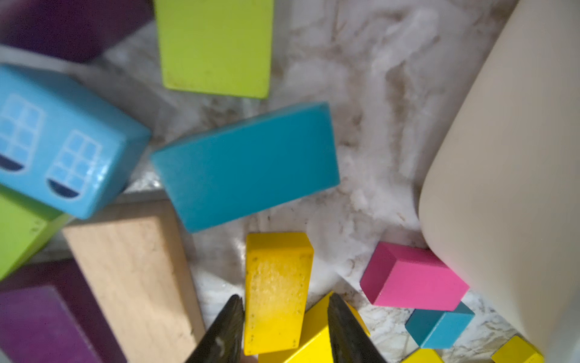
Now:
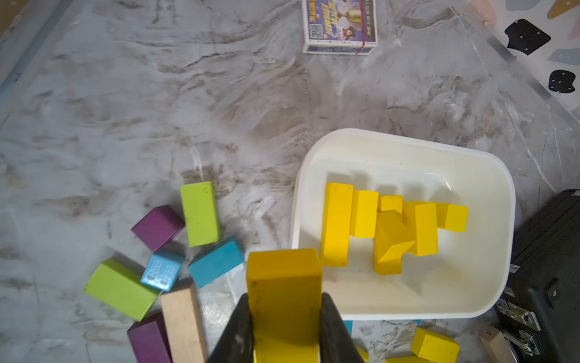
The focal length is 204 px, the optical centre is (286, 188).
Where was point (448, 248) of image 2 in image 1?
out of view
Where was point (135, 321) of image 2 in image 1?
[1, 269]
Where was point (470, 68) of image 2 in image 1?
out of view
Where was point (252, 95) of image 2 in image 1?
out of view
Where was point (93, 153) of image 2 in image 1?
out of view
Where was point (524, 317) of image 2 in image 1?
out of view
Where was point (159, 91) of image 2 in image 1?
out of view
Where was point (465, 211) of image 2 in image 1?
out of view
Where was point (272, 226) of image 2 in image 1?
[401, 109]
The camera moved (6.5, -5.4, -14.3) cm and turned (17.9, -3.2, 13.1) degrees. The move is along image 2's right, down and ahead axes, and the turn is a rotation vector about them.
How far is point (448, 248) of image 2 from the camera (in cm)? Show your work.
In image 1: out of view, so can't triangulate
Estimated depth ≈ 26.5 cm
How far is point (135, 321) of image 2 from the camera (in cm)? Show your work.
In image 1: (1, 269)
Lens distortion: small, but non-square pixels can throw off triangulation
Estimated depth ≈ 20.8 cm
